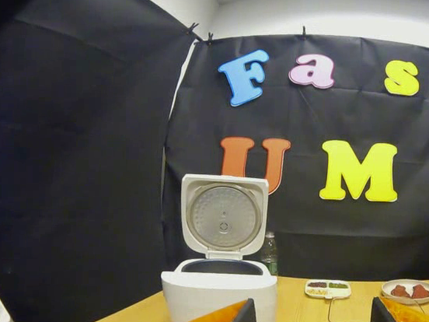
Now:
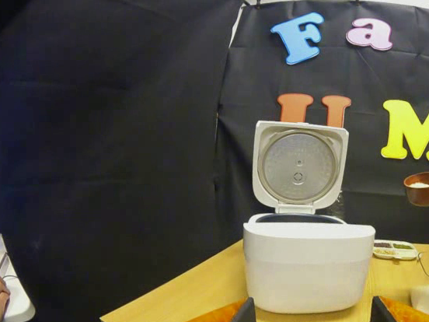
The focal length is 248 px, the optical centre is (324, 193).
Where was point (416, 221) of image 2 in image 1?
[355, 259]
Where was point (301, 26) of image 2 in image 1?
[247, 64]
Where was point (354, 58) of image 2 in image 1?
[295, 98]
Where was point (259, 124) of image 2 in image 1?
[186, 177]
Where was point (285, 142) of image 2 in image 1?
[210, 195]
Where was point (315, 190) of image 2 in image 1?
[240, 238]
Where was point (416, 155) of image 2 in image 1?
[355, 195]
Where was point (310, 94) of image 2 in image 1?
[251, 137]
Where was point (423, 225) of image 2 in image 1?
[362, 263]
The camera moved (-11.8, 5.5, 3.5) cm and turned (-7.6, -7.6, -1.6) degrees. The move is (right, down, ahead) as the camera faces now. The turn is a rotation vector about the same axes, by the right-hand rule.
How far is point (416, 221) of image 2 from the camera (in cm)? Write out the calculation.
Same point in image 1: (355, 259)
Lens distortion: too large to triangulate
Estimated depth ≈ 98.6 cm
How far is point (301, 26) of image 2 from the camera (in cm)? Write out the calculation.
Same point in image 1: (247, 64)
Lens distortion: too large to triangulate
Estimated depth ≈ 96.7 cm
